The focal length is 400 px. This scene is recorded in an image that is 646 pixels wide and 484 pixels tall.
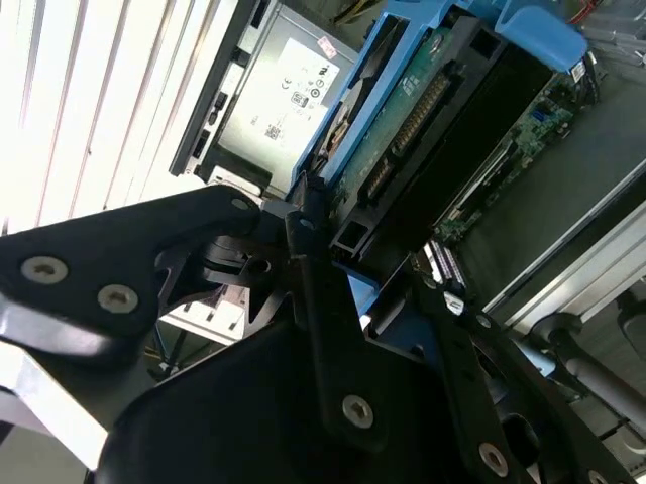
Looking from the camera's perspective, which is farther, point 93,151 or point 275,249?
point 93,151

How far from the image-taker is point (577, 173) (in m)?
0.396

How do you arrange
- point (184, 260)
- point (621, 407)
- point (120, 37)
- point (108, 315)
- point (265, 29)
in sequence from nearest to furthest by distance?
point (108, 315)
point (184, 260)
point (265, 29)
point (120, 37)
point (621, 407)

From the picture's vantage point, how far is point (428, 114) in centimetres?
10.4

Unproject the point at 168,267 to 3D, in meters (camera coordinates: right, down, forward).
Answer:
(-0.036, 0.006, 0.093)

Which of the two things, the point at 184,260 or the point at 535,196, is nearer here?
the point at 184,260

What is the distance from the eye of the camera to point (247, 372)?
2.75 inches

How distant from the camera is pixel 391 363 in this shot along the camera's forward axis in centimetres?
8.6

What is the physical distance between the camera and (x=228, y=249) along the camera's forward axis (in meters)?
0.107

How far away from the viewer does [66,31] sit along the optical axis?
43.1cm

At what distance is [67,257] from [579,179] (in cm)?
44.0

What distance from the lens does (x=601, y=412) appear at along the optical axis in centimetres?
198.4

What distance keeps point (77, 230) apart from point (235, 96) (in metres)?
0.255

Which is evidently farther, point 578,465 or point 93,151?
point 93,151

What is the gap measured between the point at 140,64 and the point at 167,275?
1.453 ft

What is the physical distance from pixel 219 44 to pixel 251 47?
22 millimetres

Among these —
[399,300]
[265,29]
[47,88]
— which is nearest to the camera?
[399,300]

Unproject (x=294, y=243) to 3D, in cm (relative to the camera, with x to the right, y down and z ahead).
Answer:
(-0.7, 0.1, 10.5)

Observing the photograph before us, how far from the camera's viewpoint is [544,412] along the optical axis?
92 mm

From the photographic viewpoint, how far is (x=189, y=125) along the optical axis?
0.309 meters

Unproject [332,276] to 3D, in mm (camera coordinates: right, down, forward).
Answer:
(3, 9, 94)

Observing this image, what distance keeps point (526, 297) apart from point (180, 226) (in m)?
0.390
